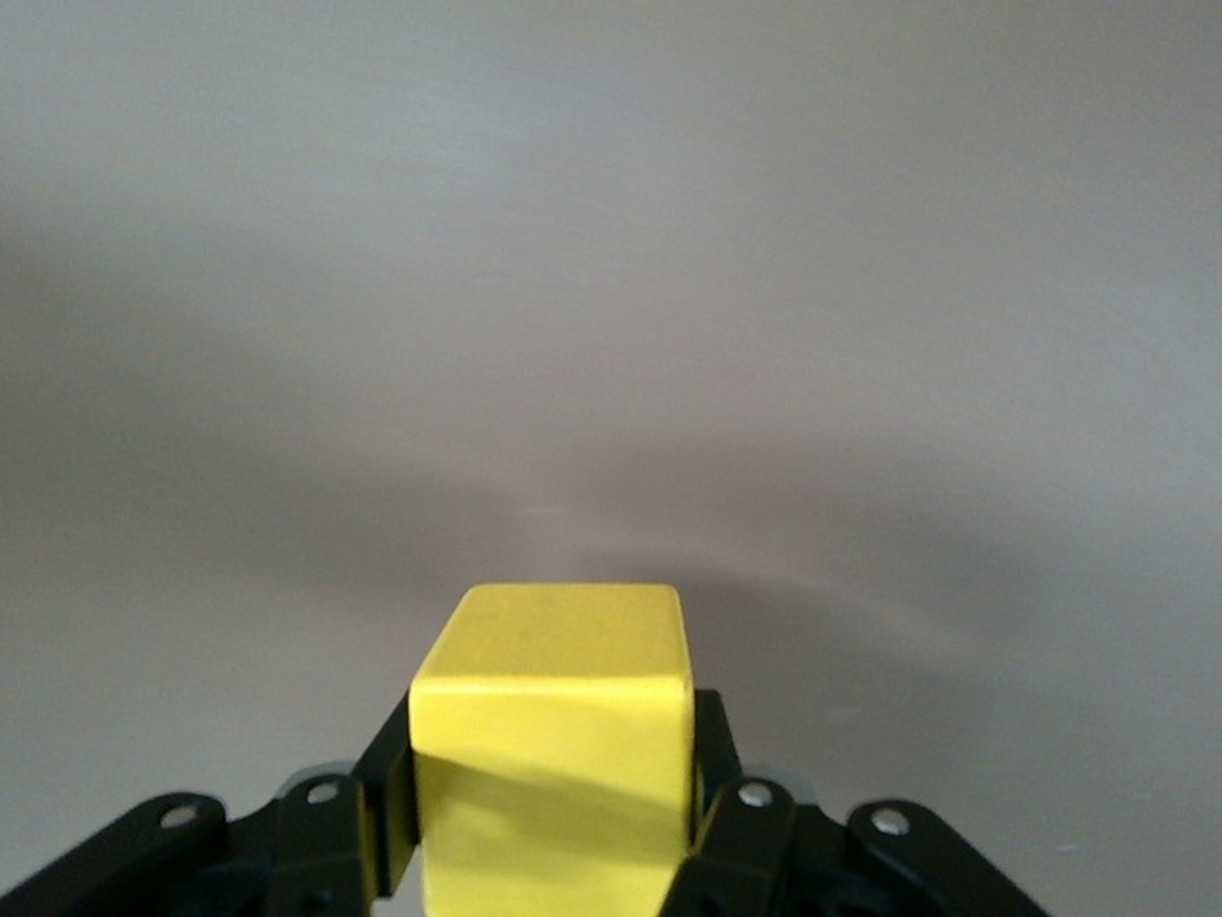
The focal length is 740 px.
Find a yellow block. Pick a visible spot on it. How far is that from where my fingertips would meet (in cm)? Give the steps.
Where the fingertips would meet: at (567, 730), depth ~ 16.4 cm
Yellow block: at (554, 688), depth ~ 12.7 cm
Ahead = object depth - fingertip depth = 12.7 - 16.4 = -3.7 cm
Right of the fingertips ~ 0.0 cm
Down from the fingertips ~ -2.1 cm
Straight-line distance = sqrt(ahead**2 + right**2 + down**2) = sqrt((-3.7)**2 + 0.0**2 + (-2.1)**2) = 4.3 cm
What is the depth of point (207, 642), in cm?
29.4
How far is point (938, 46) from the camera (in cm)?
22.3
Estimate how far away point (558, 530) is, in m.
0.268
